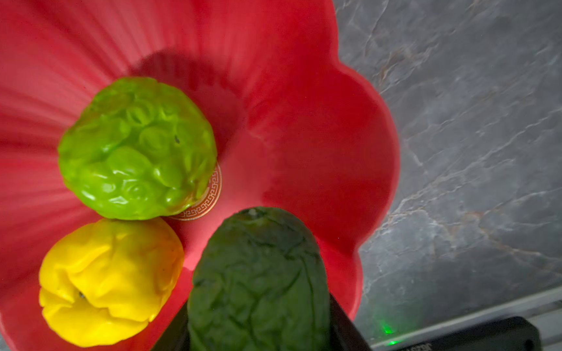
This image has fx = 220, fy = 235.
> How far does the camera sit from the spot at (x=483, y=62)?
15.6 centimeters.
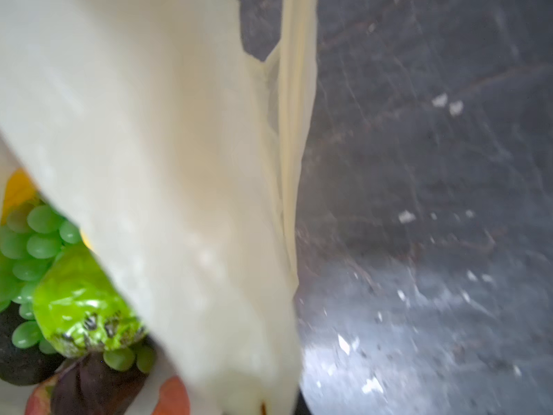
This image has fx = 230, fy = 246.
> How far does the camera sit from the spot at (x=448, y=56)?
11.2 centimeters.
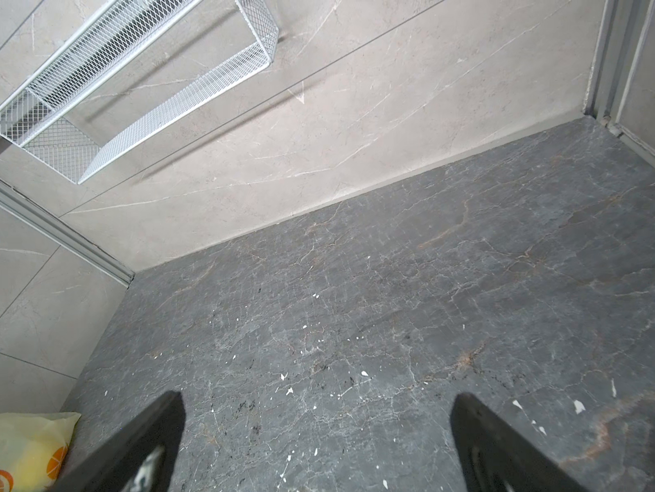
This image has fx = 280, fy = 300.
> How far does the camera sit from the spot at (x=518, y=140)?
47.8 centimeters.
